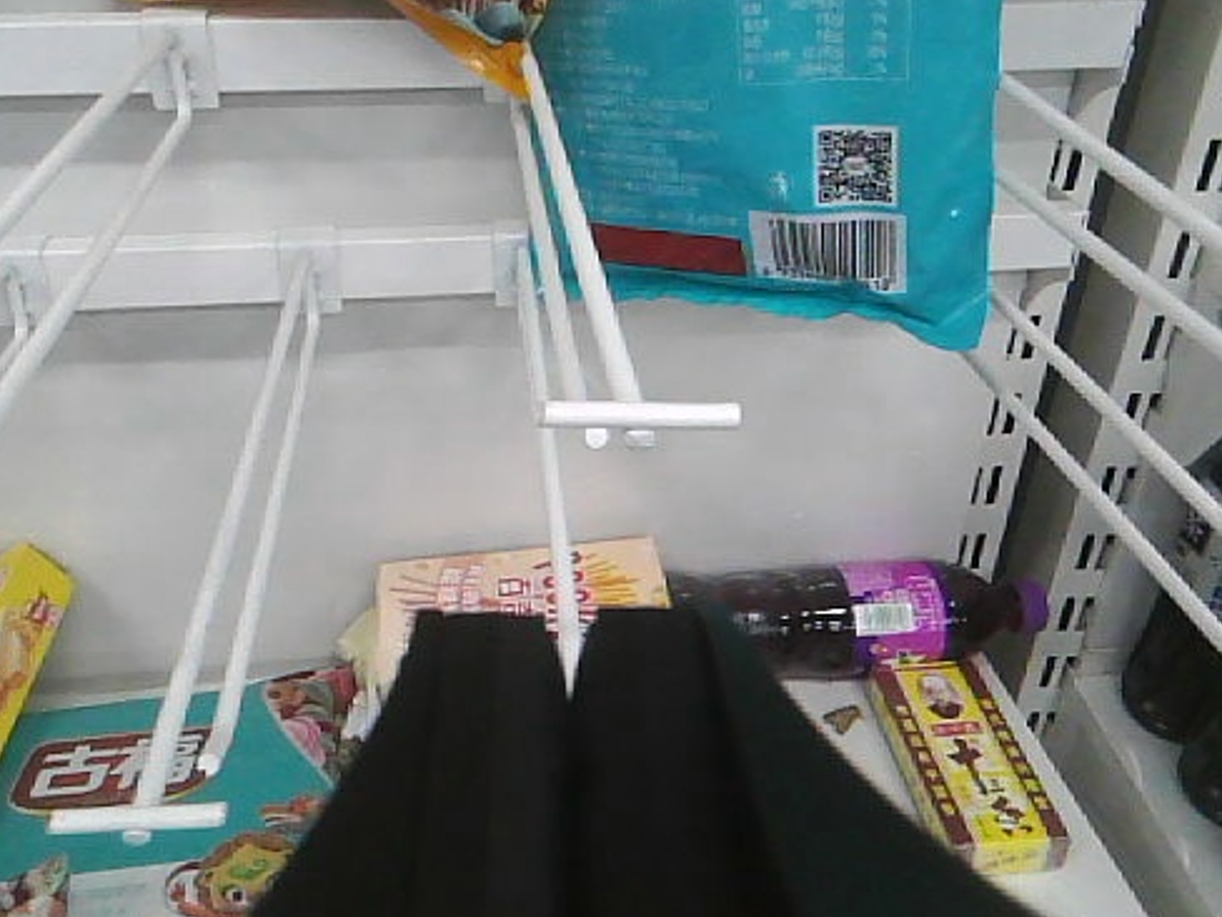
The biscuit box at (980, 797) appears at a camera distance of 24 in.
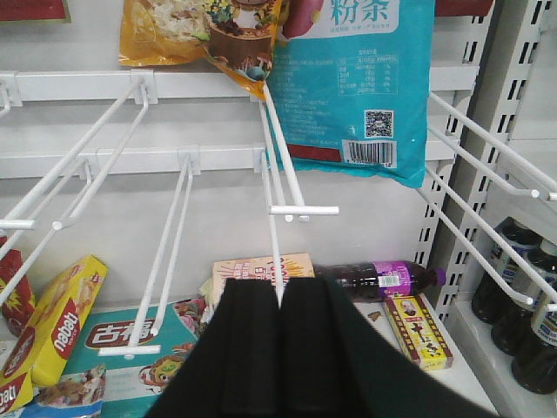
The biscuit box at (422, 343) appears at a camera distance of 24 in.
